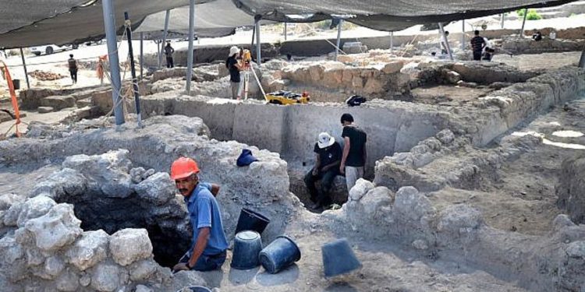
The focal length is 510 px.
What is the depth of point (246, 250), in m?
4.00
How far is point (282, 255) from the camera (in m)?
3.91
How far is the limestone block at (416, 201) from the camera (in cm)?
414.8
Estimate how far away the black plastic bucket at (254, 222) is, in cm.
446.1
